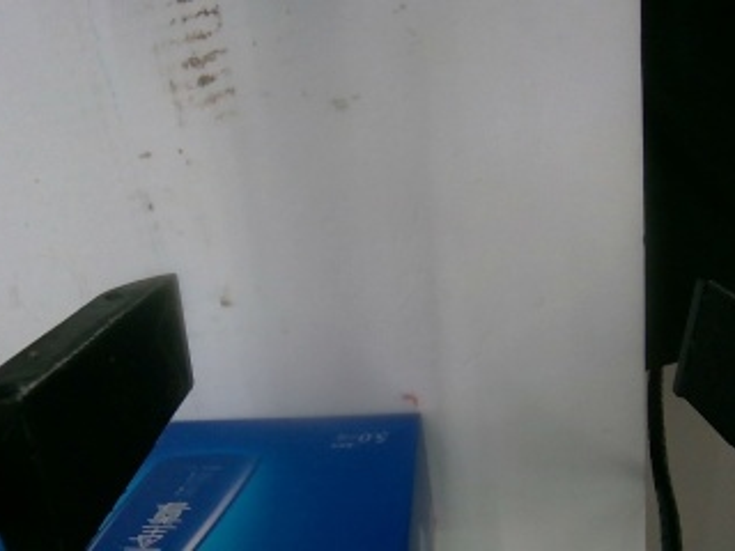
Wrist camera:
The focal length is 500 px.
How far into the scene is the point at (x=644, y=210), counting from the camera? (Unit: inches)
10.7 in
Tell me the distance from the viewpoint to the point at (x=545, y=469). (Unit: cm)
32.2 cm
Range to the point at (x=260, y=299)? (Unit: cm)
32.0 cm
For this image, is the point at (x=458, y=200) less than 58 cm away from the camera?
Yes
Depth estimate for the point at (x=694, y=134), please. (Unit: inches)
13.2 in
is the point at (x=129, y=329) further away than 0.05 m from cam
Yes
